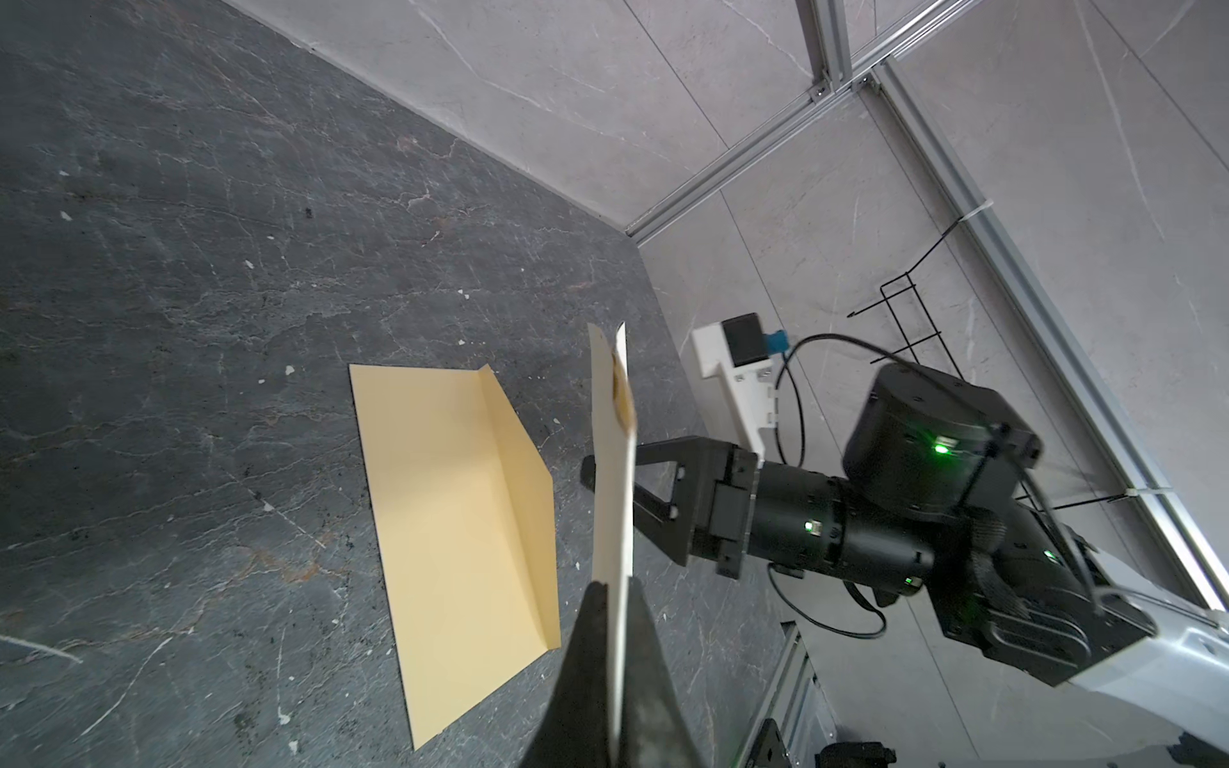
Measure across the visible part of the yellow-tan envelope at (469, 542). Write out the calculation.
Actual span ≈ 12.8 cm
Edge pixels: (380, 557), (554, 528)
Span in pixels = √((554 - 380)² + (557 - 528)²) = 176 px
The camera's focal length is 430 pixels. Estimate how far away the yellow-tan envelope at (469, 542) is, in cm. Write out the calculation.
Distance = focal length · actual span / span in pixels = 430 · 12.8 / 176 = 31.3 cm
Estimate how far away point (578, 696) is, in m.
0.07
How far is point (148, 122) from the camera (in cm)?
25.8
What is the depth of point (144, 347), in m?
0.22
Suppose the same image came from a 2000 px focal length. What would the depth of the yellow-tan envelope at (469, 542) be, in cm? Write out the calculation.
Distance = focal length · actual span / span in pixels = 2000 · 12.8 / 176 = 145.5 cm
